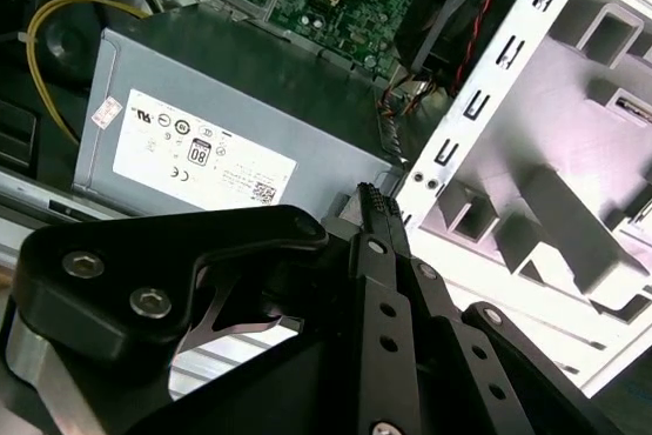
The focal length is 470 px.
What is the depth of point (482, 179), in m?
0.379
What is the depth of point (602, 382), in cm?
50.7
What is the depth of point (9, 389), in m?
0.083
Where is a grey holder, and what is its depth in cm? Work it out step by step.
Location: (602, 31)
Edges: (582, 53), (612, 4)
Apparent span = √((612 - 582)² + (53 - 4)²) = 57 px
Actual span ≈ 3.8 cm
Depth = focal length × actual span / apparent span = 470 × 3.8 / 57 = 31.3 cm
